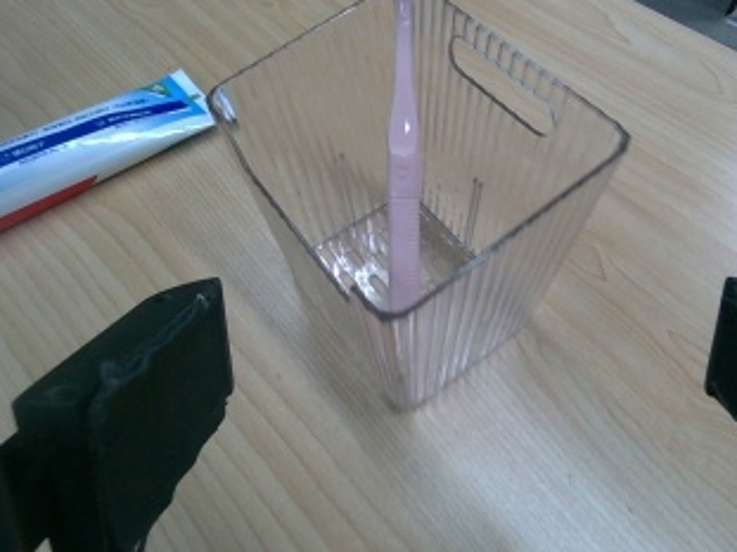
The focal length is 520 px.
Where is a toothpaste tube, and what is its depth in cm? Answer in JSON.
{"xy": [15, 178], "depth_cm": 25.7}
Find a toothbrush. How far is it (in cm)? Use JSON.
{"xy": [404, 143], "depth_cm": 19.4}
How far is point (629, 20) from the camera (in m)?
0.37
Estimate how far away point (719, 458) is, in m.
0.21
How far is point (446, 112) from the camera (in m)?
0.22
